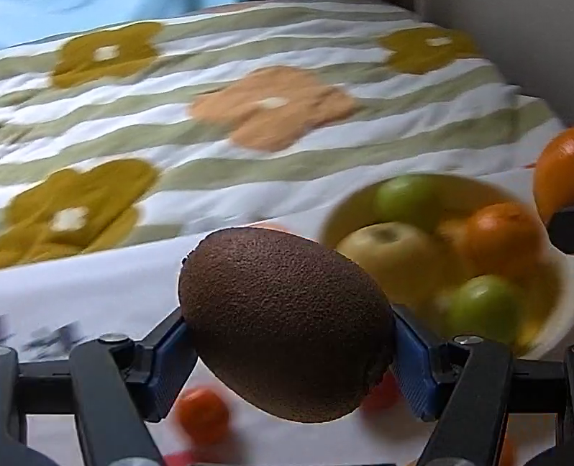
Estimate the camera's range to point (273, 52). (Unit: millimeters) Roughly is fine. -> 1096 millimetres
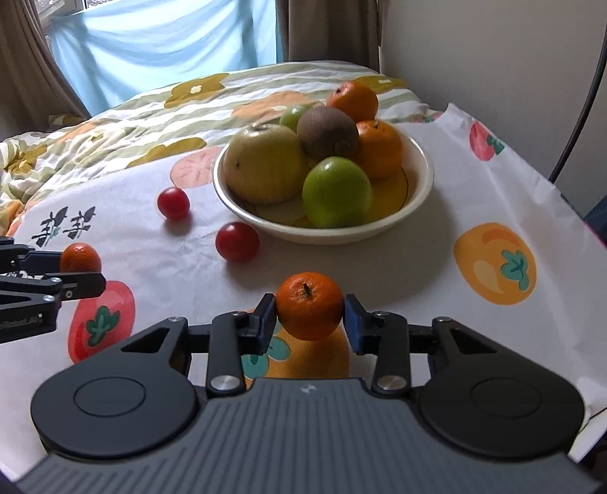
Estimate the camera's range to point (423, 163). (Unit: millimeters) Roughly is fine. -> 241 millimetres
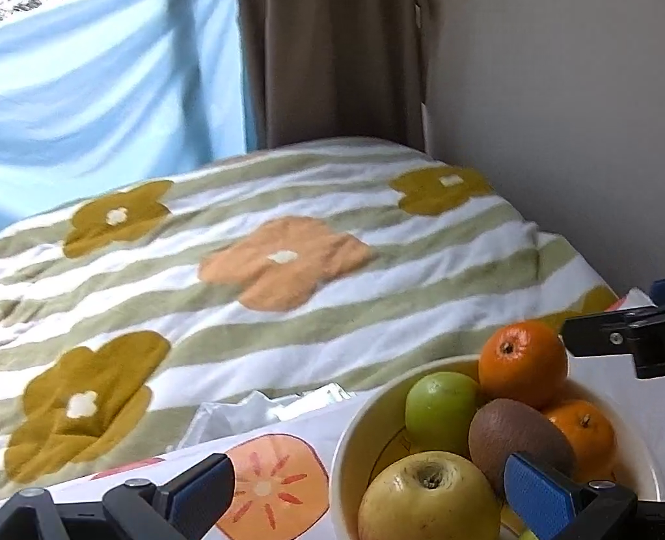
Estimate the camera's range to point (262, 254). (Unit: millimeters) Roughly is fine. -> 856 millimetres
